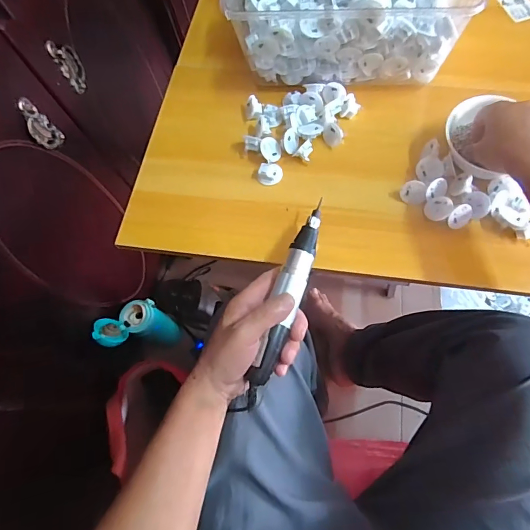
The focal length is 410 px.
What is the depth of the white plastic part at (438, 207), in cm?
50.5
